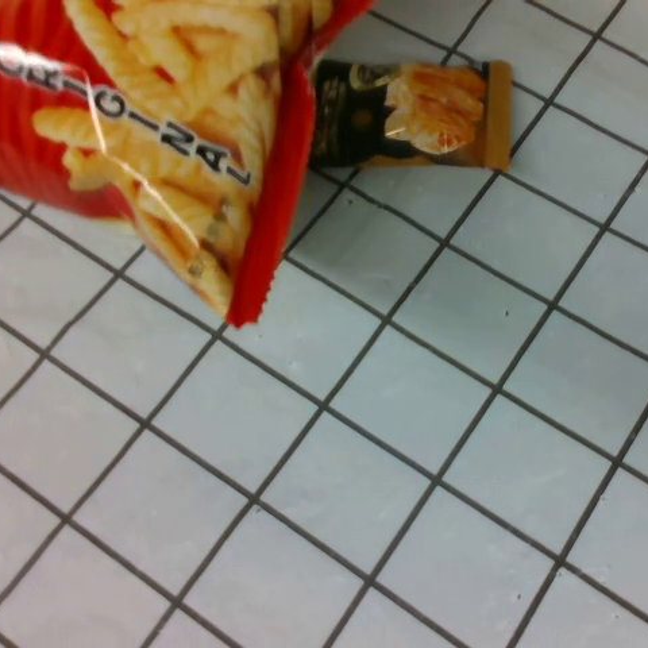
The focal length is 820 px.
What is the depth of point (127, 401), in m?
0.291
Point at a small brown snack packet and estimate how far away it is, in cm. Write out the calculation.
Pixel: (408, 114)
Endpoints: (411, 165), (412, 64)
Apparent size = √((412 - 411)² + (165 - 64)²) = 101 px
Physical size ≈ 3.9 cm
Depth = focal length · physical size / apparent size = 820 · 3.9 / 101 = 31.7 cm
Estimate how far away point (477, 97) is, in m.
0.322
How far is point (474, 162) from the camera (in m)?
0.314
